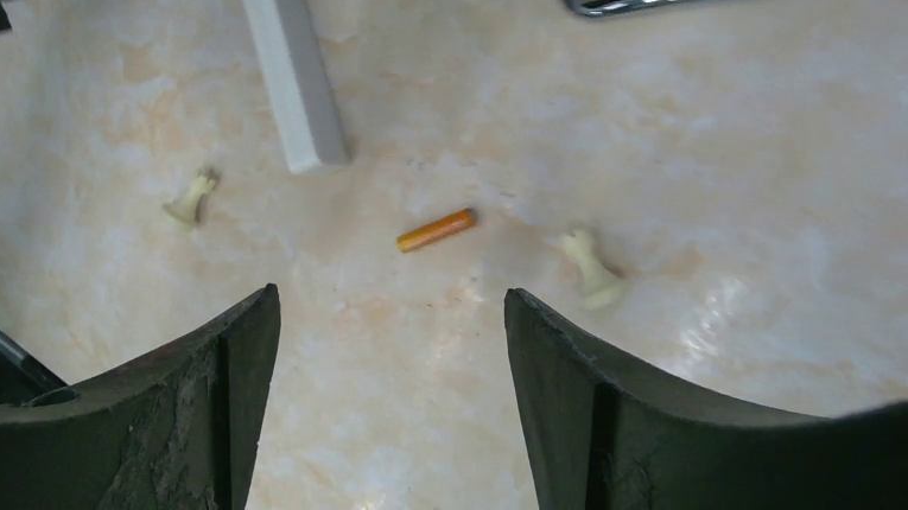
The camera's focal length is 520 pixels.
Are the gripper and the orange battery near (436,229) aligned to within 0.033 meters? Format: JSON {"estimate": false}
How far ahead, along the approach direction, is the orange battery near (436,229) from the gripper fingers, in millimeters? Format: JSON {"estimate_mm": 95}
